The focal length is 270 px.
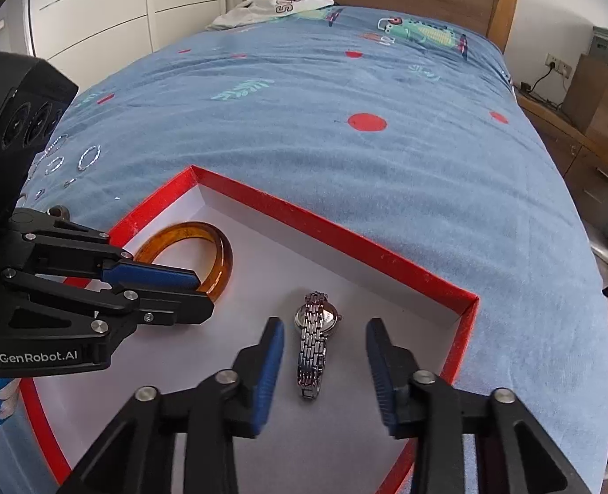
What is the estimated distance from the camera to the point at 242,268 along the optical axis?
0.547ft

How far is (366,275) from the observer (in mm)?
152

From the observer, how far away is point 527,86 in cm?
88.7

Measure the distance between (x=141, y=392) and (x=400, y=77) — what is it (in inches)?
22.15

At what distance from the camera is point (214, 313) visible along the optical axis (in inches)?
5.85

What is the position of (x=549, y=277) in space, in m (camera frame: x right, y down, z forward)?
(0.194, 0.023, 0.152)

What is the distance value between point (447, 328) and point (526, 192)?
8.27 inches

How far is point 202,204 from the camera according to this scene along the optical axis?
0.666 feet

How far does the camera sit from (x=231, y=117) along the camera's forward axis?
11.53 inches

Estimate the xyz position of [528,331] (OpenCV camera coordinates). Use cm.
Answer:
(14.4, 5.4, 12.6)

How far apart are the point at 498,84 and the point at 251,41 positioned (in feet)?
2.566

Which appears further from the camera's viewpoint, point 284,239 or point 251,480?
point 284,239

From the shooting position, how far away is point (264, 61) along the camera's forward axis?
0.458 metres

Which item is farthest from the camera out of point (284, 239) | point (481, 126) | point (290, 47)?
point (290, 47)

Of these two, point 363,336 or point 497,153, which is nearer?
point 363,336

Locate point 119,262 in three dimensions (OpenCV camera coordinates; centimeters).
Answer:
(-10.1, 0.7, 12.4)

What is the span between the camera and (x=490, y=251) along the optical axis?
165 millimetres

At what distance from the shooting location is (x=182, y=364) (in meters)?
0.130

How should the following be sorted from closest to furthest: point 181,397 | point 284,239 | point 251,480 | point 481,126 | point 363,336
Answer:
point 181,397 < point 251,480 < point 363,336 < point 284,239 < point 481,126

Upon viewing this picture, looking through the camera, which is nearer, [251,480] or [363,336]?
[251,480]

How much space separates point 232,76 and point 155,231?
353 mm

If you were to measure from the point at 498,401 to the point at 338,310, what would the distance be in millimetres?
97

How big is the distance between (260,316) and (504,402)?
12.4cm
